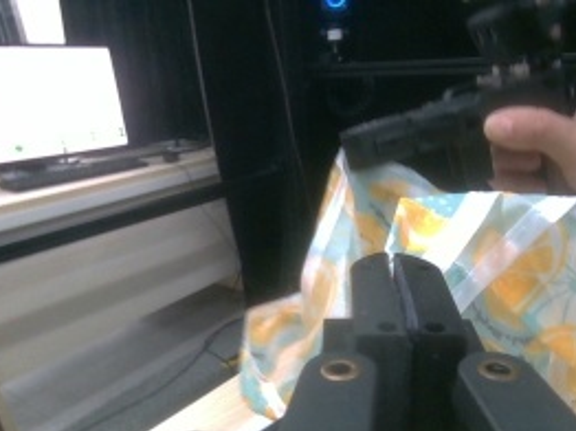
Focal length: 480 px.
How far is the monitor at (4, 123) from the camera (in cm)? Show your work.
True size: about 36.3 cm
Edge pixels: (4, 47), (4, 166)
Apparent size = 166 - 47 = 119 px
Depth = focal length * true size / apparent size = 480 * 36.3 / 119 = 146.4 cm
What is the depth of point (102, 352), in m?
1.85
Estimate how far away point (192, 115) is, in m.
2.19
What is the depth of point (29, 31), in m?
1.73
